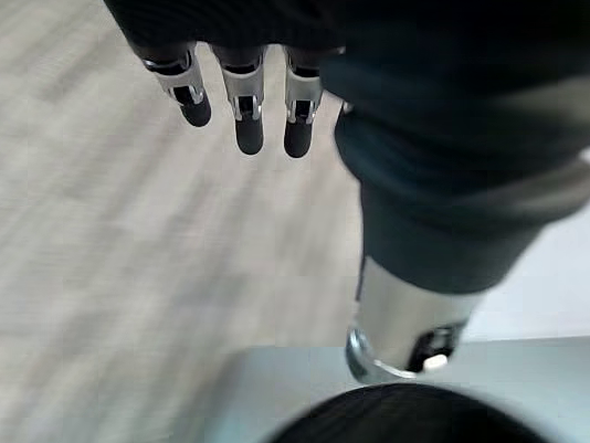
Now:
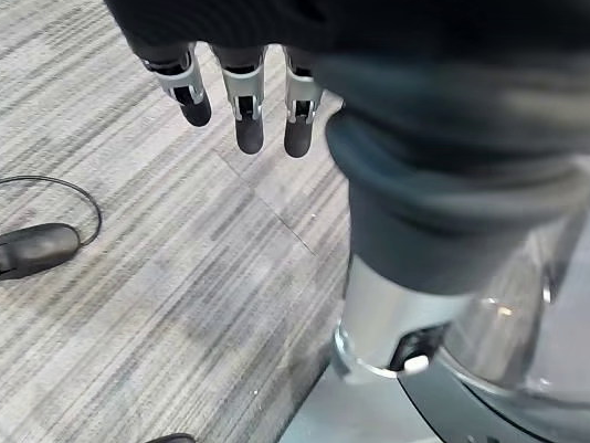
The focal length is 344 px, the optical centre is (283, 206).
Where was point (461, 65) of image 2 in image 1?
on the gripper
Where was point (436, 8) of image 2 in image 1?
on the gripper
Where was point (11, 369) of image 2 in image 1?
out of view
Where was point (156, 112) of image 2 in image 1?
out of view
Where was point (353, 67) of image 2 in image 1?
on the gripper
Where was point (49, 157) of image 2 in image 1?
out of view
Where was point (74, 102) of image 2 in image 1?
out of view
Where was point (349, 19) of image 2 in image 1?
on the gripper
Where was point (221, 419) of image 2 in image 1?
out of view
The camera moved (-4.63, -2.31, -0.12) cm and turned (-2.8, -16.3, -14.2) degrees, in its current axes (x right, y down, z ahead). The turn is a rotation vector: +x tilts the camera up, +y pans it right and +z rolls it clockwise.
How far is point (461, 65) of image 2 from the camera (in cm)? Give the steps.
Same point in image 1: it moves with the camera, so can't triangulate
Estimated depth: about 4.7 cm
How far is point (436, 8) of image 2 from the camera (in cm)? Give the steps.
Same point in image 1: it moves with the camera, so can't triangulate
Estimated depth: about 4.4 cm
